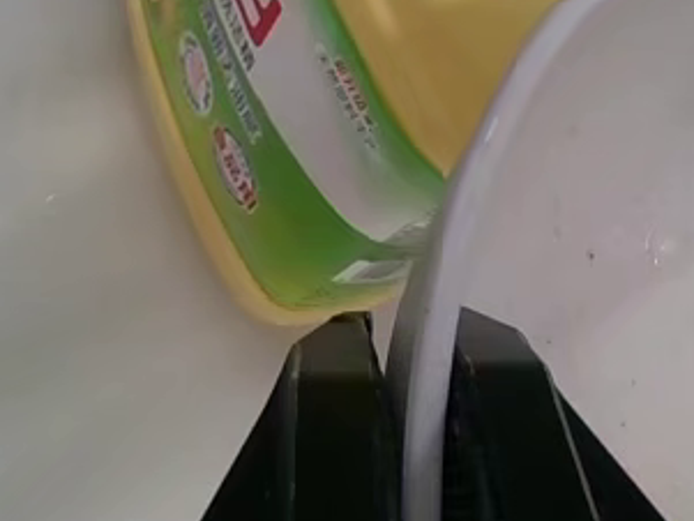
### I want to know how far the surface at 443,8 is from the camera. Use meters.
0.167 m

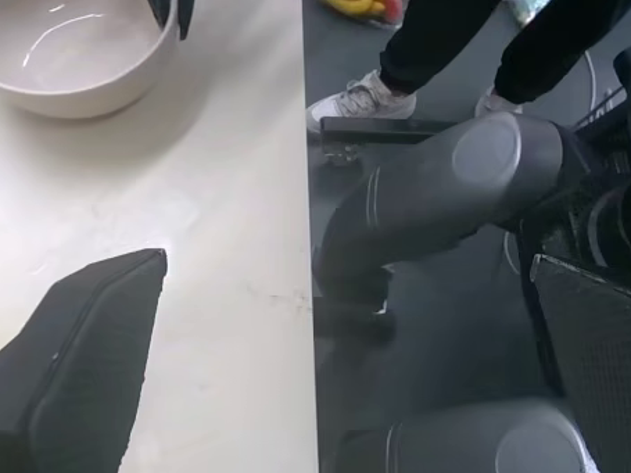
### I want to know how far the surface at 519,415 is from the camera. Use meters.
0.357 m

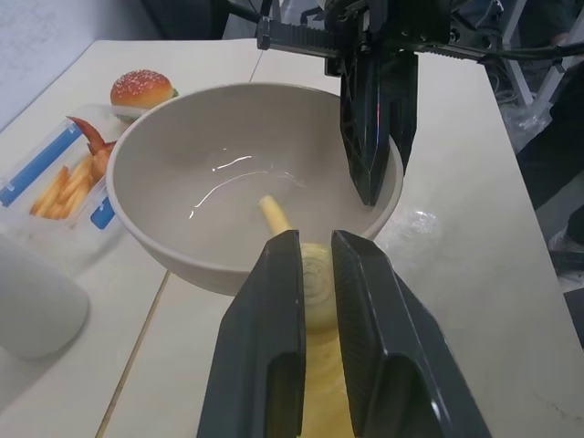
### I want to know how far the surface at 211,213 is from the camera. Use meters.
0.196 m

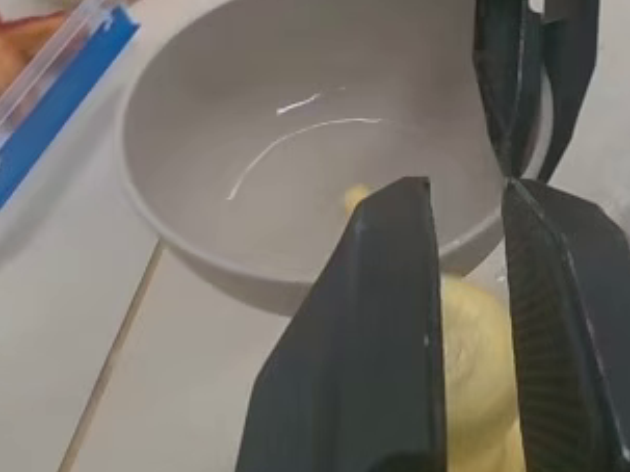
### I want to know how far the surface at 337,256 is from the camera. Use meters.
0.076 m

